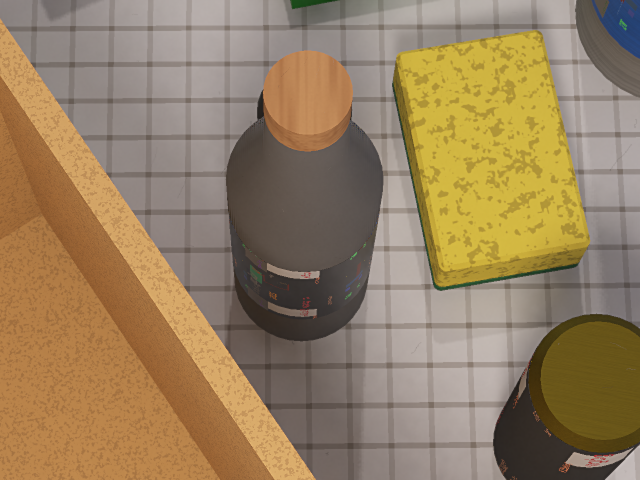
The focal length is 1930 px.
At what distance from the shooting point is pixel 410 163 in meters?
0.872

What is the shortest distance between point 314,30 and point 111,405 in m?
0.199

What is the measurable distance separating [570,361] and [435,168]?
15.2 centimetres

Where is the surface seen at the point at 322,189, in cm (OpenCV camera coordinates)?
(0.1, -1.8, 69.4)

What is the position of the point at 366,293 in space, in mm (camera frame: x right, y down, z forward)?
(21, 24, 864)

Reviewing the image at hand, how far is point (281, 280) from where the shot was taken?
2.505 ft

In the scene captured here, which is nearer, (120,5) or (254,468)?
(254,468)

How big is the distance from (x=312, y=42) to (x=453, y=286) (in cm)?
13.4

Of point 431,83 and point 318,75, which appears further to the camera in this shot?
point 431,83

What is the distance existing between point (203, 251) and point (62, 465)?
114mm

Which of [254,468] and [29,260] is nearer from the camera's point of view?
[254,468]

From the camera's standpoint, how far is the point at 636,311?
2.834ft

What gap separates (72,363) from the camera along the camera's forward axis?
849 mm

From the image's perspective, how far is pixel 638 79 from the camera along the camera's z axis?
0.875 meters

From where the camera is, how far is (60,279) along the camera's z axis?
86.0cm

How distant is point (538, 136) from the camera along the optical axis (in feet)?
2.783

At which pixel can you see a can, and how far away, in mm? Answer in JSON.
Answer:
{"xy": [574, 404], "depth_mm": 715}

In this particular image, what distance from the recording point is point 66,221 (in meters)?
0.766
